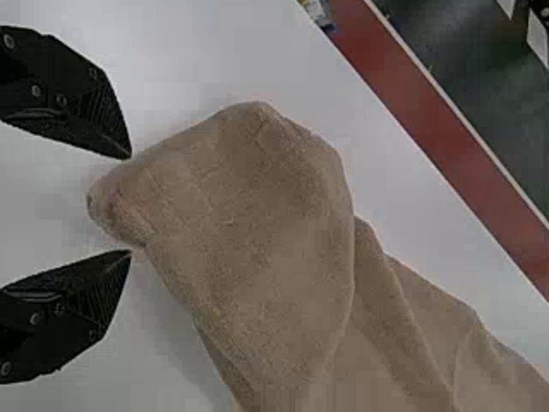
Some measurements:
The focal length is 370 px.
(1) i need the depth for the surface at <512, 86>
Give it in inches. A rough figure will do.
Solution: 159 in
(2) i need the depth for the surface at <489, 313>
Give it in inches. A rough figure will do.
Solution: 20 in
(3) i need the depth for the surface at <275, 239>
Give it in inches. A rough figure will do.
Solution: 12 in
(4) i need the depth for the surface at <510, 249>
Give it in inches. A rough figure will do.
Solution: 98 in
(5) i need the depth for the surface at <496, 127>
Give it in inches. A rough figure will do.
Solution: 128 in
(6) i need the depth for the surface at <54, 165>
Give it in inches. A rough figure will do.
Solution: 10 in
